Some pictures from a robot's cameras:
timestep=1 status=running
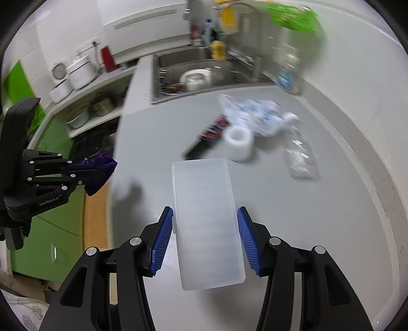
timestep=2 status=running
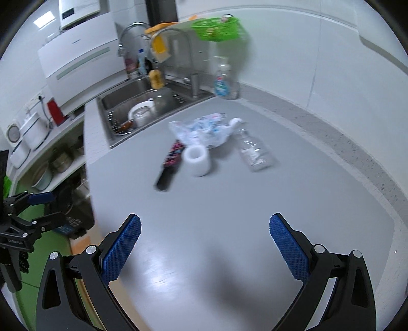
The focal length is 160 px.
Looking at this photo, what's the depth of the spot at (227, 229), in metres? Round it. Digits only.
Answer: 0.23
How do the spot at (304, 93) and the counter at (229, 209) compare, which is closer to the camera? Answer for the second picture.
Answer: counter at (229, 209)
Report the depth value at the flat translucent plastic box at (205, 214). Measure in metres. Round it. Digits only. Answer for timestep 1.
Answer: 0.12
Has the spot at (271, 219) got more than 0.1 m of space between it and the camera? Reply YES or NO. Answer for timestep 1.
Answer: YES
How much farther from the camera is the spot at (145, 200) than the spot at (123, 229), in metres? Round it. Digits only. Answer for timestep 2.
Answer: 0.19
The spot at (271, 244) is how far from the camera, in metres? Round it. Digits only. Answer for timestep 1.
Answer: 0.07
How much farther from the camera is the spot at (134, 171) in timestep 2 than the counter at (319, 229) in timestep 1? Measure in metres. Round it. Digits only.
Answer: 0.14
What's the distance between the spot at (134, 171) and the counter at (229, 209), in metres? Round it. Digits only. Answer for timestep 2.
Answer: 0.22
